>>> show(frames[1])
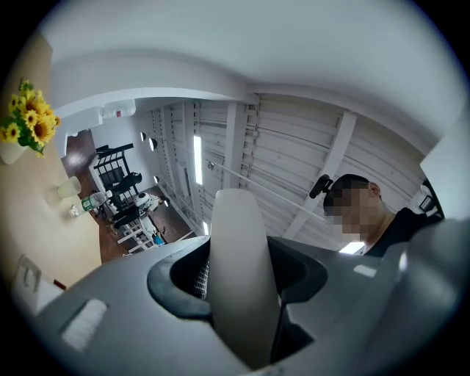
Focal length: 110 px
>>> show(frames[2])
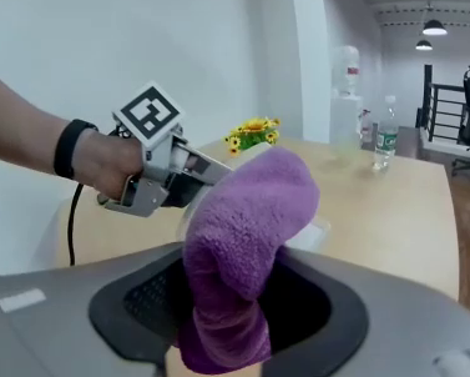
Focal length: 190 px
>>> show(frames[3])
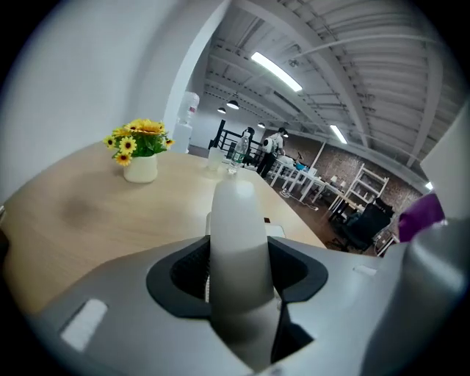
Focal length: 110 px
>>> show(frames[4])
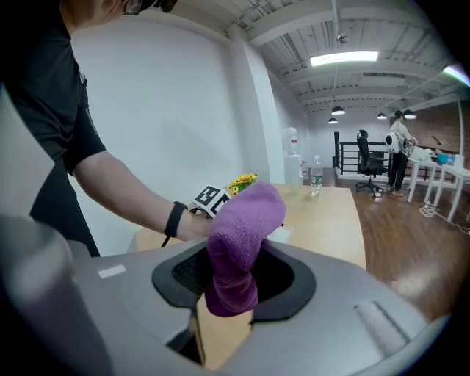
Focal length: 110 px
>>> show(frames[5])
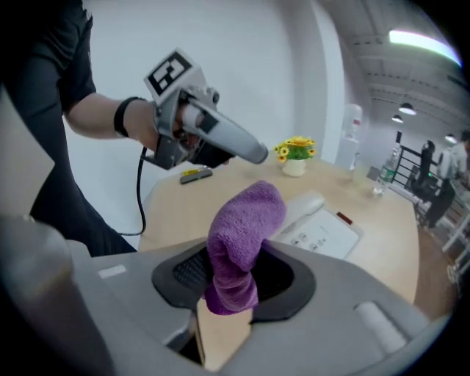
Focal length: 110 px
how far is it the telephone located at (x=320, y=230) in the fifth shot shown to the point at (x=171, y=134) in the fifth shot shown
11 in
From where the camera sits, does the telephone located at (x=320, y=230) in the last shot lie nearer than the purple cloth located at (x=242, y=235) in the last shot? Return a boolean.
false
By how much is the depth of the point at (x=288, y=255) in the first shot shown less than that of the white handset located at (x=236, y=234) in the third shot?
1 in
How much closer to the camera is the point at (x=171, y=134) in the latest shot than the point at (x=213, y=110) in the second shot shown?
33 in
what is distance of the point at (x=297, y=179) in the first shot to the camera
70 in
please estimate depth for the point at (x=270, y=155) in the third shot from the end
113 in
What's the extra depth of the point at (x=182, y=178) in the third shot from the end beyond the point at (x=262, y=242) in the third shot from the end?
11 in
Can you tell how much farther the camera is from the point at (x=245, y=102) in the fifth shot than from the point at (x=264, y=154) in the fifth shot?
21 in
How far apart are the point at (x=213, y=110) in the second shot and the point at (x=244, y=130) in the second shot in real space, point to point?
18 in
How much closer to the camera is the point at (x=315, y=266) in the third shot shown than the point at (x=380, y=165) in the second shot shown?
19 in
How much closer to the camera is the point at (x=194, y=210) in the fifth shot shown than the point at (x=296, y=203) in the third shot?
94 in
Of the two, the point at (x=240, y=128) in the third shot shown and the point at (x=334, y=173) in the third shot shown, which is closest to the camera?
the point at (x=334, y=173) in the third shot shown
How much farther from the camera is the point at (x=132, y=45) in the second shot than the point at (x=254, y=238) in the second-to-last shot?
19 in
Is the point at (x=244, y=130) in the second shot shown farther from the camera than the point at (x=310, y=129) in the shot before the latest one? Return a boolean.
false
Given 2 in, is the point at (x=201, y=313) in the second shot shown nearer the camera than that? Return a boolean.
false
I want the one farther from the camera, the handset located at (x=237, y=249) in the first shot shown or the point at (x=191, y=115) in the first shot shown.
the point at (x=191, y=115) in the first shot shown
